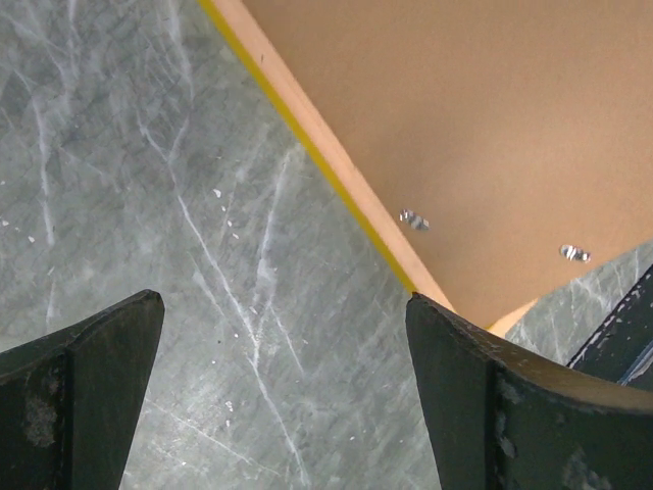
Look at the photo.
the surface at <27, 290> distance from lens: 0.245 metres
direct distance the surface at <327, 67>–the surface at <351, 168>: 0.067 metres
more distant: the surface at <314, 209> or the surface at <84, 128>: the surface at <314, 209>
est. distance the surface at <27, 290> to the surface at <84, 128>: 0.101 metres
